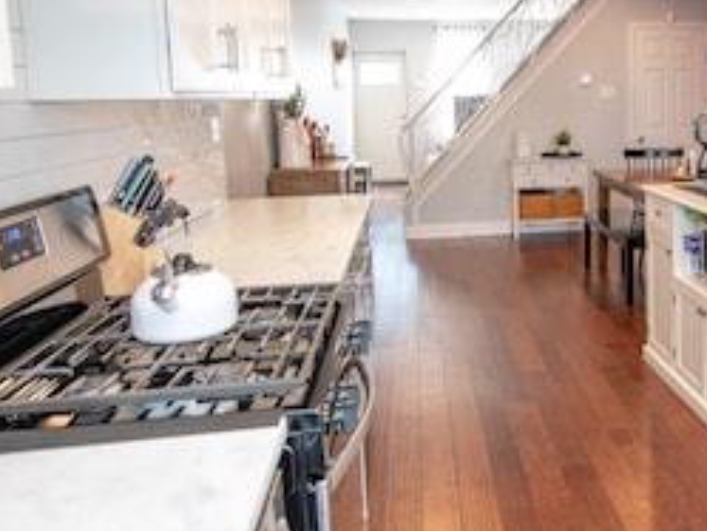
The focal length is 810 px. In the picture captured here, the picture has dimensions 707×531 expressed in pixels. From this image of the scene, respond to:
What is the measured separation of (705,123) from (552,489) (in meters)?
2.05

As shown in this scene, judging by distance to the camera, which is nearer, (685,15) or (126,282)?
(126,282)

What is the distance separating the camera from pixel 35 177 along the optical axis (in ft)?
6.76

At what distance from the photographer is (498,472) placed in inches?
119

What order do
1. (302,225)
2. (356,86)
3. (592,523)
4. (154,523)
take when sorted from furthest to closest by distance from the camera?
(356,86) → (302,225) → (592,523) → (154,523)

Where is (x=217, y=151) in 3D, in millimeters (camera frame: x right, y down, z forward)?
(-599, -549, 4047)

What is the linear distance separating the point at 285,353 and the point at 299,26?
6.53 metres

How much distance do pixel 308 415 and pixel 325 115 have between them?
9.40 meters

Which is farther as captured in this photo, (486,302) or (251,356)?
(486,302)

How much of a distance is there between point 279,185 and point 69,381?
4.48 m

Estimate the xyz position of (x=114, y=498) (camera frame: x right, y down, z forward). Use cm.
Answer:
(-29, 29, 117)

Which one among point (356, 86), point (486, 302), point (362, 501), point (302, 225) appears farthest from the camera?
point (356, 86)

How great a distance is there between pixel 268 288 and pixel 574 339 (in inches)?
109

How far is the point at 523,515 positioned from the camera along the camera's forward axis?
2.72 meters

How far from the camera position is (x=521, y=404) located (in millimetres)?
3656

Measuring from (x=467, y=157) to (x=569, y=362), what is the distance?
395 cm

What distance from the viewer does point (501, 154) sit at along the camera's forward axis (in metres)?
7.75

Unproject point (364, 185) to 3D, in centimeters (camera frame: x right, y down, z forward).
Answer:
(16, -75, 769)

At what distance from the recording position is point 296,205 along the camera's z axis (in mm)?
4015

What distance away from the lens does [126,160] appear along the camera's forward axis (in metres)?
2.62

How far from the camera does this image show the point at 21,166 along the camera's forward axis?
200 cm

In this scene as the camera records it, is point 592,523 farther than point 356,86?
No

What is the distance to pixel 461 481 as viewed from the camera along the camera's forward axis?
300 cm
